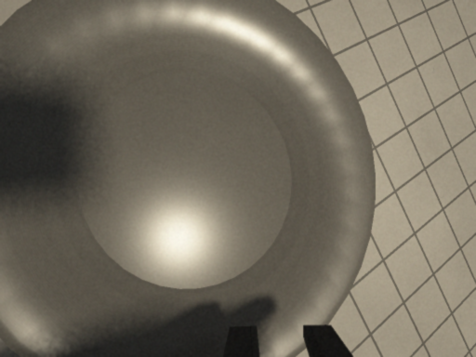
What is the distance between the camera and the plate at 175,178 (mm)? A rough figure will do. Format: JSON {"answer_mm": 125}
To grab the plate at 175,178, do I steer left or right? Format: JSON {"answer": "left"}
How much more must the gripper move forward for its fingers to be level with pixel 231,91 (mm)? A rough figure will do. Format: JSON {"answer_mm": 47}
